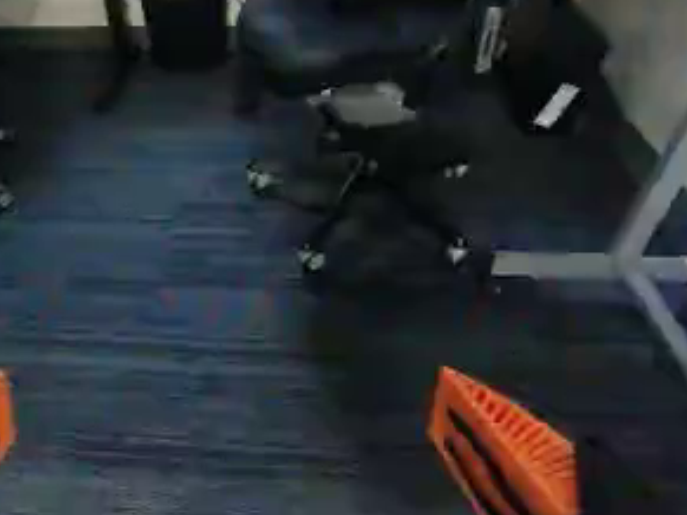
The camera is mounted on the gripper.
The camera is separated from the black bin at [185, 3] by 204.0 cm.
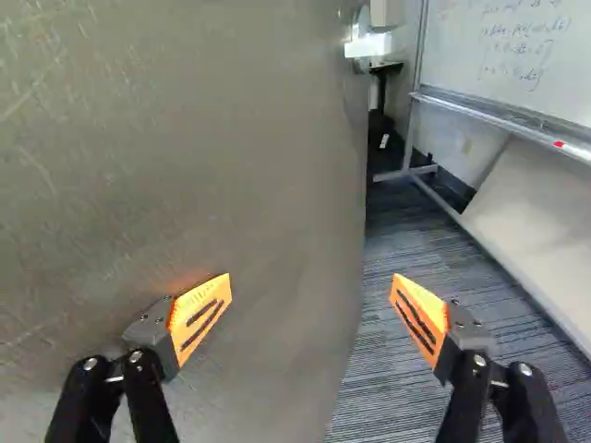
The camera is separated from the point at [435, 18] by 113.5 cm.
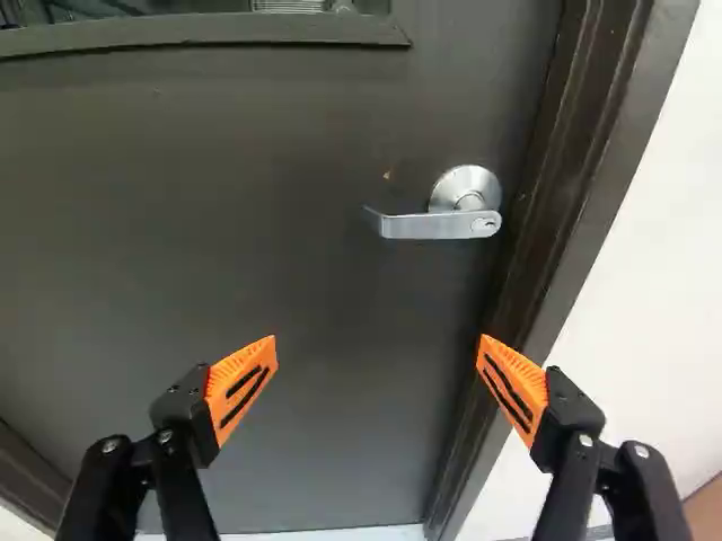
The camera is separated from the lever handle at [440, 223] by 26.3 cm.
